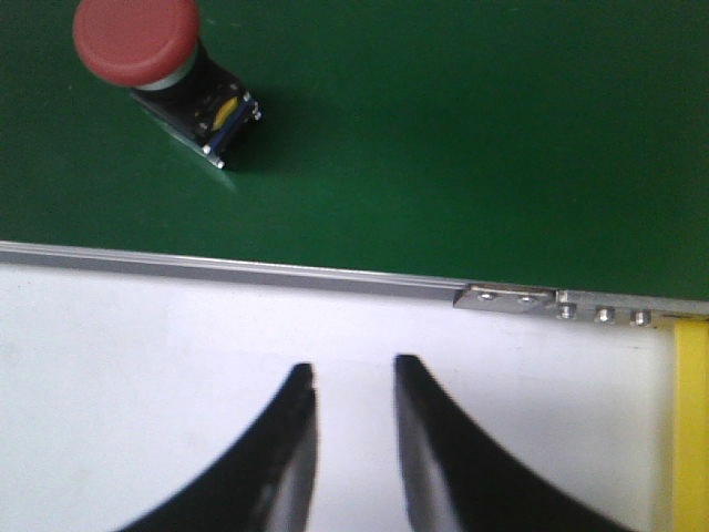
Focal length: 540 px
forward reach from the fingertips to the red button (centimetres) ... 7.2
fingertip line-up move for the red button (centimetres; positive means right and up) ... -6.7, 7.2
